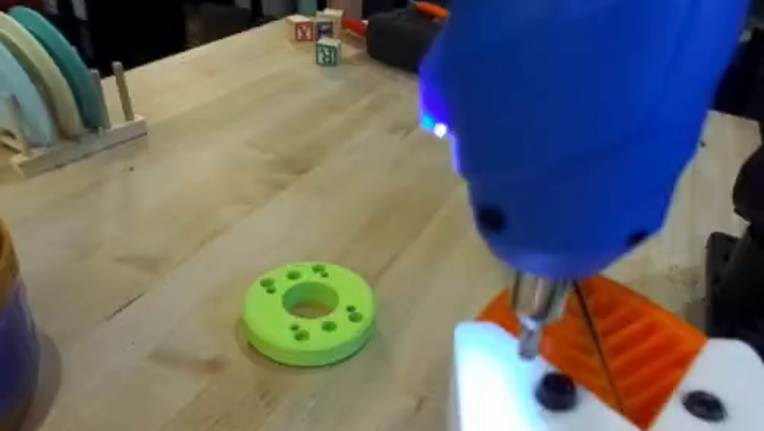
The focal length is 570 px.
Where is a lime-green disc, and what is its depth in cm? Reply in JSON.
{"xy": [307, 317], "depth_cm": 39.6}
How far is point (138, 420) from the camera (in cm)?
31.9
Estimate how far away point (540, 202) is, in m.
0.095
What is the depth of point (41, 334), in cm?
36.0
